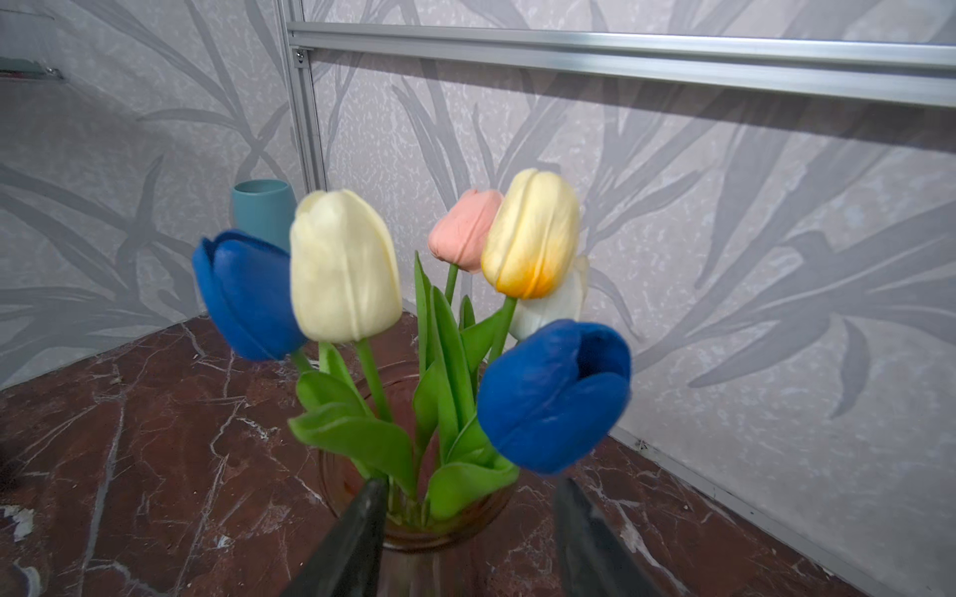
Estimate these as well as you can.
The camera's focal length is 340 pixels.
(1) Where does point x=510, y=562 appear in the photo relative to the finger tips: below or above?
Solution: Below.
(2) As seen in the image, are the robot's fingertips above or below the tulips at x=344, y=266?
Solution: Below.
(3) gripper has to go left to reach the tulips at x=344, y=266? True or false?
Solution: True.
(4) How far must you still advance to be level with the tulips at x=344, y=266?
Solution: About 2.6 centimeters.
